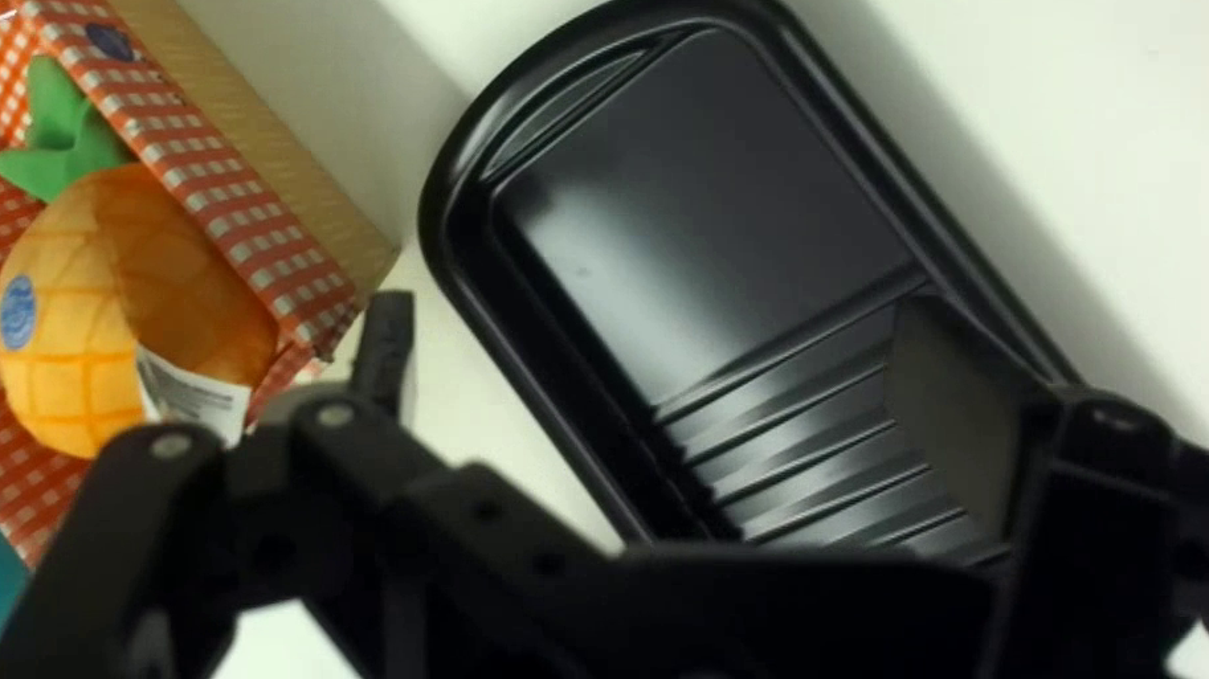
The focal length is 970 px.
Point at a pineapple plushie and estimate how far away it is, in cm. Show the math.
Position in the image: (133, 320)
Endpoints: (20, 421), (218, 254)
Apparent span = sqrt((218 - 20)^2 + (421 - 254)^2) = 259 px
Physical span: about 7.5 cm
Distance = focal length * physical span / apparent span = 970 * 7.5 / 259 = 28.1 cm
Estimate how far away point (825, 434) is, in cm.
32.7
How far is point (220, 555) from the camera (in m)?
0.112
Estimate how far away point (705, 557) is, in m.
0.097
